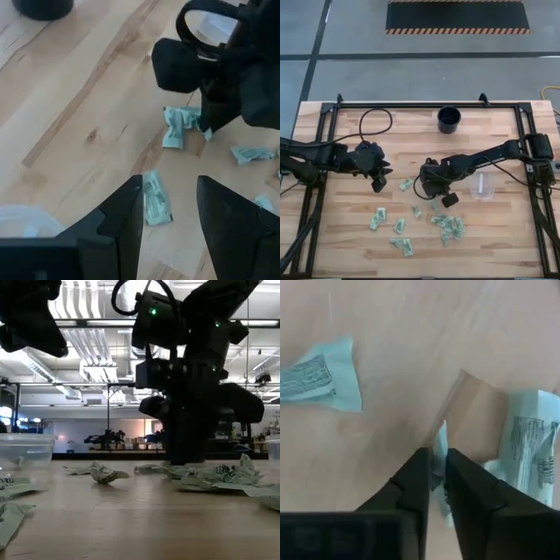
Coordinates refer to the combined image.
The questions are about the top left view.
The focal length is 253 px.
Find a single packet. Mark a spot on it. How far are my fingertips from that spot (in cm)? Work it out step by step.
Where the fingertips would meet: at (171, 186), depth ≈ 11.0 cm
Single packet: at (155, 197), depth ≈ 27.9 cm
Ahead = object depth - fingertip depth = 27.9 - 11.0 = 16.9 cm
Right of the fingertips ≈ -0.2 cm
Down from the fingertips ≈ 4.3 cm
Distance = sqrt(ahead^2 + right^2 + down^2) = sqrt(16.9^2 + (-0.2)^2 + 4.3^2) = 17.4 cm
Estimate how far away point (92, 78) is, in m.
0.333
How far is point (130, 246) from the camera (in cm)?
7.2
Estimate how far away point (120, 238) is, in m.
0.060
